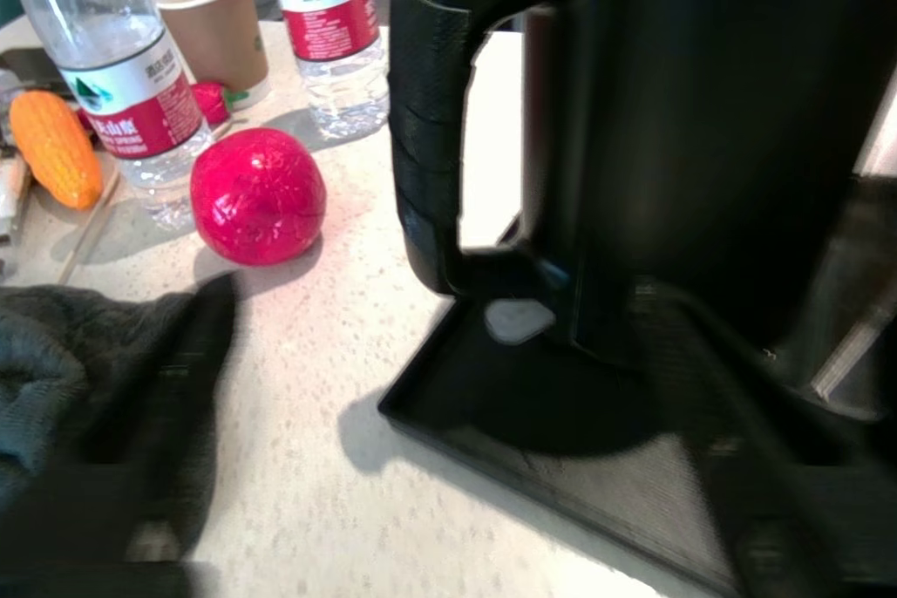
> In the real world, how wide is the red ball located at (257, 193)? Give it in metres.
approx. 0.077 m
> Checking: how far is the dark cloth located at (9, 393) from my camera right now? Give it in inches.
approx. 11.7 in
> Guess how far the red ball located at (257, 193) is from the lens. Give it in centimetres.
approx. 31.7 cm
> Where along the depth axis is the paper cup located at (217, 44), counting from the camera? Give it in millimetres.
approx. 469 mm
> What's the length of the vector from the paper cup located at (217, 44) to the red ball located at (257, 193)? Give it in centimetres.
approx. 23.0 cm
